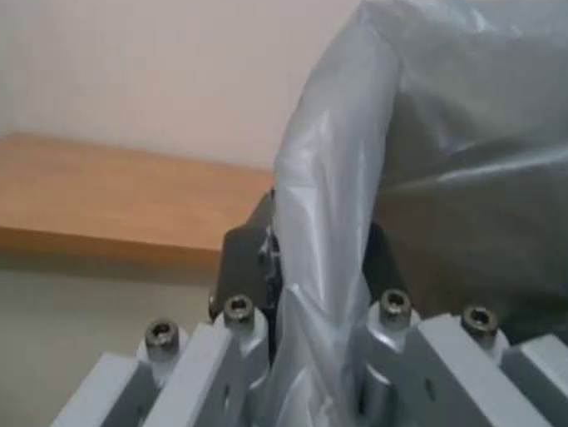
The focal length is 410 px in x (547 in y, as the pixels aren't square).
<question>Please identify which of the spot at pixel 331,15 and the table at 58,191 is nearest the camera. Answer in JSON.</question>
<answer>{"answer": "table at 58,191"}</answer>
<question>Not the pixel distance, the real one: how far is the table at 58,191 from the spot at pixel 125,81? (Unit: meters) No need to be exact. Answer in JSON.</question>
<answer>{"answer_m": 0.24}</answer>
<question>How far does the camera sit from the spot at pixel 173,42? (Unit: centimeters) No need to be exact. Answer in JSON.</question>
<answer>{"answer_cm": 60}</answer>
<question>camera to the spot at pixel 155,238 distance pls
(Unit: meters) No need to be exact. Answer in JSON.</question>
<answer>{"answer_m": 0.33}</answer>
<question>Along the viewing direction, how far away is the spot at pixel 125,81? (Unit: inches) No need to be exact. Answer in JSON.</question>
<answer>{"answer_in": 23}</answer>
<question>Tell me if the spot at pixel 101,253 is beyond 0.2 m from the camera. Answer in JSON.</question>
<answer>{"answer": true}</answer>
